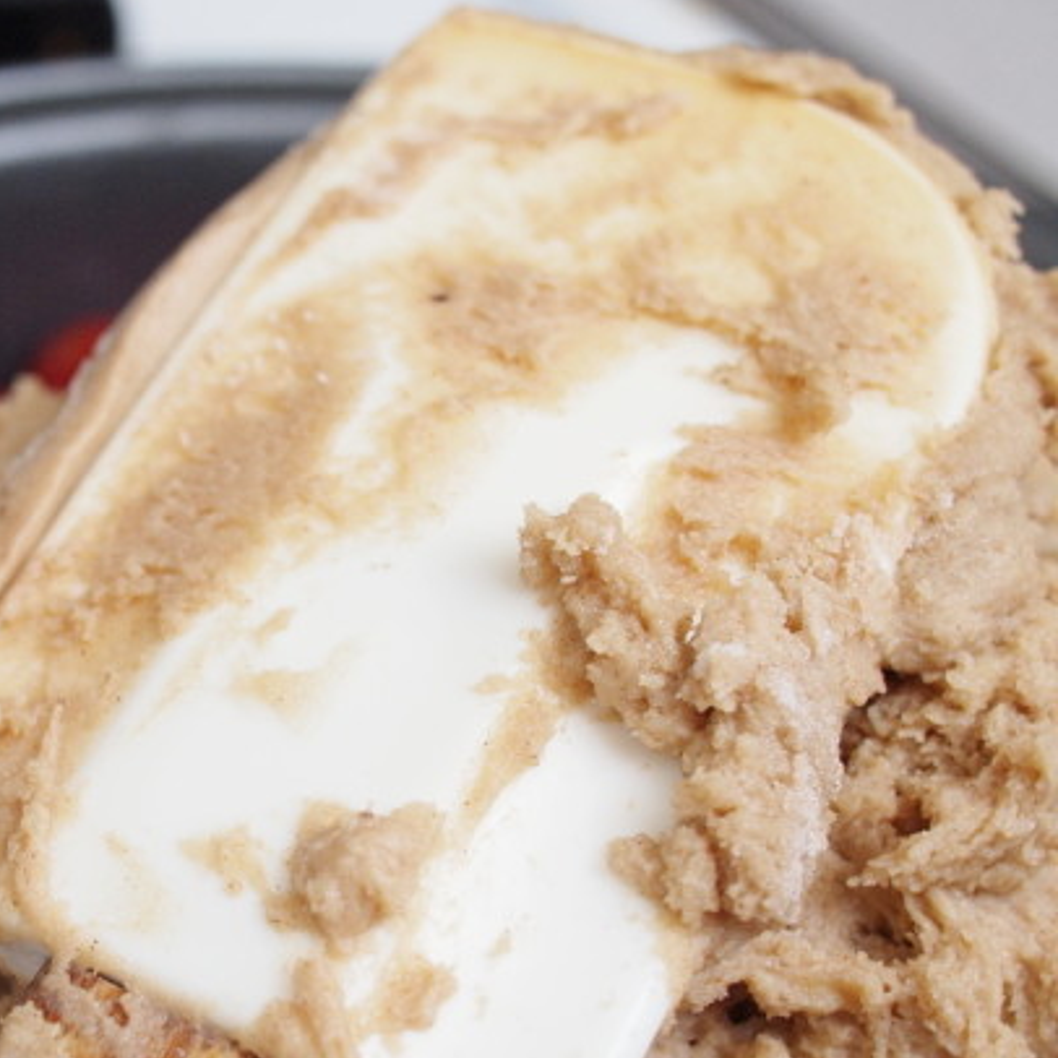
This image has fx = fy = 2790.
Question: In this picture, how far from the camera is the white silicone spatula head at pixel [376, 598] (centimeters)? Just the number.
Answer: 20.2

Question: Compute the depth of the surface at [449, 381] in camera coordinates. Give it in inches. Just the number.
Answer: 8.5

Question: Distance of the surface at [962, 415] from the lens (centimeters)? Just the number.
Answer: 21.0

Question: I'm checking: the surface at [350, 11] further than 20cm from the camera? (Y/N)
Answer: Y

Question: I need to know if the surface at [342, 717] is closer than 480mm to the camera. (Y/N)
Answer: Y

